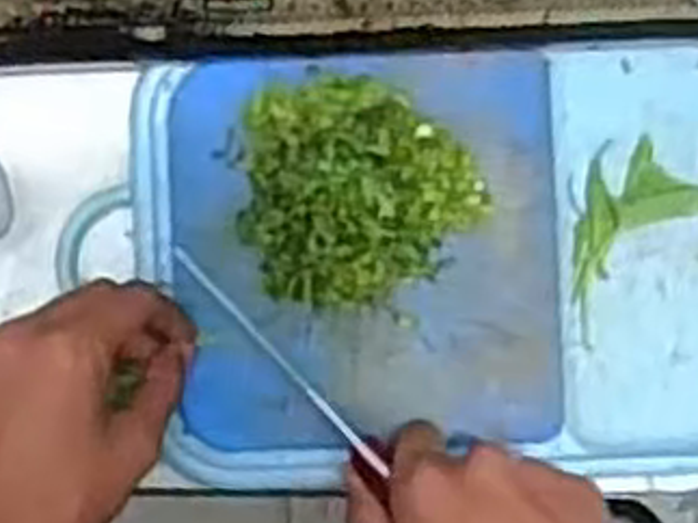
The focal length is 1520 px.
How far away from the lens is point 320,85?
2.165ft

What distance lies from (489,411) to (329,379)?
70 mm

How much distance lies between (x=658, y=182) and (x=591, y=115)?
0.137 ft

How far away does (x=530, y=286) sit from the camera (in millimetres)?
673

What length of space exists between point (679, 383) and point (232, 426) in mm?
200

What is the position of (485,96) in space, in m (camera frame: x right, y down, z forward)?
(0.058, -0.072, 0.679)

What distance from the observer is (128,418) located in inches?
23.85

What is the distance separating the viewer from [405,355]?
66.1cm

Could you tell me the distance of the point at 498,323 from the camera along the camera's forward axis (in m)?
0.668

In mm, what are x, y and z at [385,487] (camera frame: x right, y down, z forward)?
(14, 91, 614)

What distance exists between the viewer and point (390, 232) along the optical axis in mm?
653

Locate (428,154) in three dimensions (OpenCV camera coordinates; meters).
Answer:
(0.033, -0.045, 0.653)

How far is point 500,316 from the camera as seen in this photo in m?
0.669

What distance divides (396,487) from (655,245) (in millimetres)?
176

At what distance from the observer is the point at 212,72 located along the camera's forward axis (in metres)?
0.665

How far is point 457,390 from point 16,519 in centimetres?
20.5

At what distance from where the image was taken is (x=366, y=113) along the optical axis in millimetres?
650
